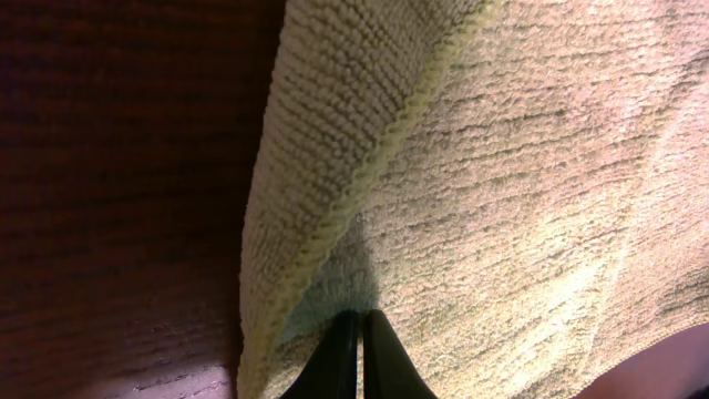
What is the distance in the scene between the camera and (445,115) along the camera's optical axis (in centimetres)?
8.0

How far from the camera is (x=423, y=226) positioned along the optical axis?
0.089 meters

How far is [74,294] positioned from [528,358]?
14.9 centimetres

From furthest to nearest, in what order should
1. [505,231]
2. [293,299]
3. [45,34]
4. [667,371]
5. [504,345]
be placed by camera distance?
[667,371]
[504,345]
[505,231]
[293,299]
[45,34]

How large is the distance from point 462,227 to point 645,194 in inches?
3.69

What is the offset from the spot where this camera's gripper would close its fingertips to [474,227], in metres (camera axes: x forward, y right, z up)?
(0.003, 0.033, 0.026)

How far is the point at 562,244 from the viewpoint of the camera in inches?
4.82

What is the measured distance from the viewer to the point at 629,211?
0.448ft

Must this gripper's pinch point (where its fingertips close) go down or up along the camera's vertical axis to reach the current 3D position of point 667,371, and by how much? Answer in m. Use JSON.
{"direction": "down", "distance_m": 0.100}

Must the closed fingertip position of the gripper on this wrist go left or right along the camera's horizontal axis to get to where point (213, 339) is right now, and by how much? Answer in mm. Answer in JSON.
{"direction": "left", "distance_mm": 32}

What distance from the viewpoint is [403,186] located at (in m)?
0.081

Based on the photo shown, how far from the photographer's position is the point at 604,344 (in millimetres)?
169

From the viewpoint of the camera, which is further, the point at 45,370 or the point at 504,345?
the point at 504,345

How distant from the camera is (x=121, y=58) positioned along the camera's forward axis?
54 mm

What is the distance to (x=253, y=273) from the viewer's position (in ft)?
0.236

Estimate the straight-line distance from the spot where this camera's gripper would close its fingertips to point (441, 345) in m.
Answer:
0.033

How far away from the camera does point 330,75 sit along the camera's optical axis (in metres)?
0.063

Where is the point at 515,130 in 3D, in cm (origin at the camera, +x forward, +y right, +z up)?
(9.1, 4.0, 1.8)

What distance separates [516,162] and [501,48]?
0.031 m

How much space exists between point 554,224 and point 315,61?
0.311 ft

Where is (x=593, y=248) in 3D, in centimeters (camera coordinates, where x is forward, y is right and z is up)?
(13.4, 8.9, -1.8)

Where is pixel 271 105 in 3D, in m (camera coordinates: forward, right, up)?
(0.065, -0.015, 0.017)

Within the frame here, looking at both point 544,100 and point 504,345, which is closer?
point 544,100

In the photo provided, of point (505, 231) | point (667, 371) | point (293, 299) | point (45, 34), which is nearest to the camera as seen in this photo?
point (45, 34)

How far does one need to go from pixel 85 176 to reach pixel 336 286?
52mm

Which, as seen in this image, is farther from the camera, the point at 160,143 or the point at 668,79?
the point at 668,79

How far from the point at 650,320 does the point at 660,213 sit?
0.073 m
